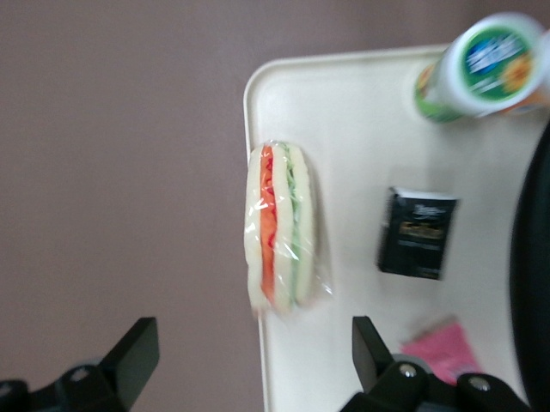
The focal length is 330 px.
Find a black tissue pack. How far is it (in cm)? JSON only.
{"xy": [417, 221], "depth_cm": 26.8}
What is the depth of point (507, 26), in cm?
19.3
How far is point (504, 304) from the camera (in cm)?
30.0
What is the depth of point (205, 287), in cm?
33.1
